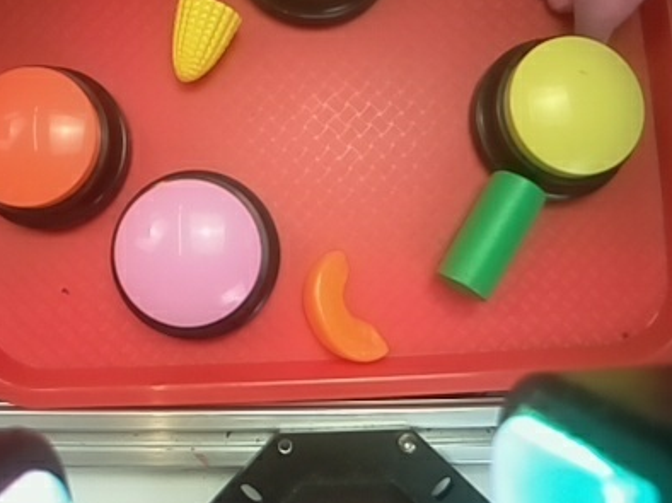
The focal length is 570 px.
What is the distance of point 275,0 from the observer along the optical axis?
11.77 inches

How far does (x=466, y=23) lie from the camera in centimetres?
32.0

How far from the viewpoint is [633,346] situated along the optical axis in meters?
0.310

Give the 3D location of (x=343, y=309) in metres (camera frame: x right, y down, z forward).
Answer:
(0.004, 0.030, 0.293)

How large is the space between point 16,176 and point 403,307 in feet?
0.679

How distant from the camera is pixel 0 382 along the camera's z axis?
0.881 feet

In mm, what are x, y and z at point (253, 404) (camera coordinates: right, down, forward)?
(-42, 79, 288)

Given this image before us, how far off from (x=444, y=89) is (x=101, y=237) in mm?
203

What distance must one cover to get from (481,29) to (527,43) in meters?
0.029

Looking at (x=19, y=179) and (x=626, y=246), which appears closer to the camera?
(x=19, y=179)

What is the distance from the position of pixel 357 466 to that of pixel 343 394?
0.036 meters

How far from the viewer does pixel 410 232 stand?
305mm

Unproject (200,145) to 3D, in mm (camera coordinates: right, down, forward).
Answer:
(-72, -57, 298)

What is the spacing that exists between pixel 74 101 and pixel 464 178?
0.206 m

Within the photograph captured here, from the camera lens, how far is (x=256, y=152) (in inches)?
11.85

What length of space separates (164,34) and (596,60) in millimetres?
227

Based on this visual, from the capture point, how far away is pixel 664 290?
31.7 cm

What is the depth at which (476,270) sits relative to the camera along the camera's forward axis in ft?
0.945

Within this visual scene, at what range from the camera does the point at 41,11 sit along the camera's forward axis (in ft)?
0.973
